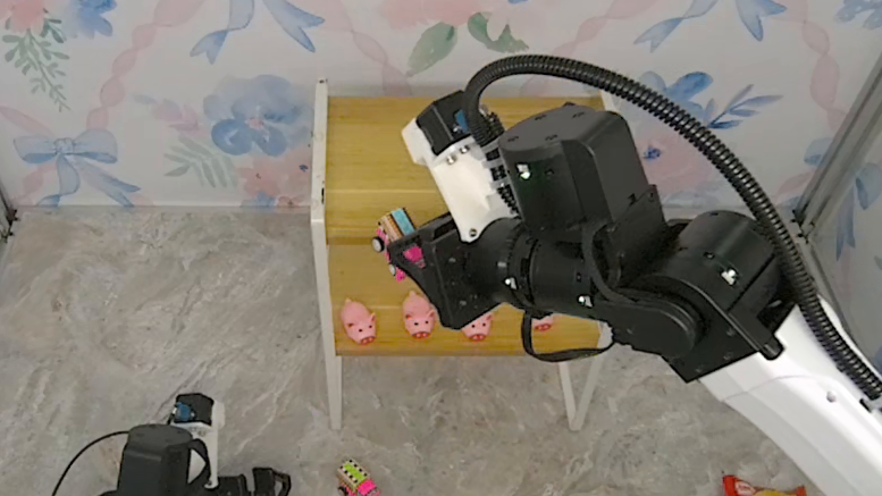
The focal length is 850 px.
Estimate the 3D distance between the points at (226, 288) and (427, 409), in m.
0.321
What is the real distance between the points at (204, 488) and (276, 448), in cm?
19.1
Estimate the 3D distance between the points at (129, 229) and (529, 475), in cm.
64.7
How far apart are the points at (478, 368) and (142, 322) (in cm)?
43.8
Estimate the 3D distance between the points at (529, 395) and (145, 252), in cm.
55.7
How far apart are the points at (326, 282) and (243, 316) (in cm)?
34.7
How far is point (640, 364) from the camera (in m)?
1.064
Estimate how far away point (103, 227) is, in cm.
121.6
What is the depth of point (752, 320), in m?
0.426
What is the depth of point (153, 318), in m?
1.108
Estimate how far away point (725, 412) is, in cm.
102.2
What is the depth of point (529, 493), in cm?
95.4
